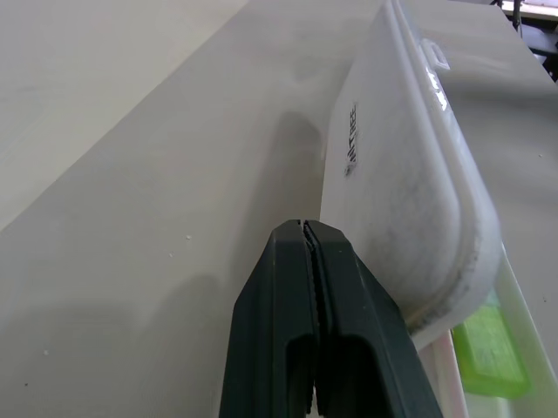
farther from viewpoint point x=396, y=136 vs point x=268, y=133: Point x=268, y=133
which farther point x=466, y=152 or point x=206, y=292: Point x=206, y=292
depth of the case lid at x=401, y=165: 10 centimeters
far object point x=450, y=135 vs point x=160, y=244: Point x=160, y=244
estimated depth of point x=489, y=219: 7 centimeters
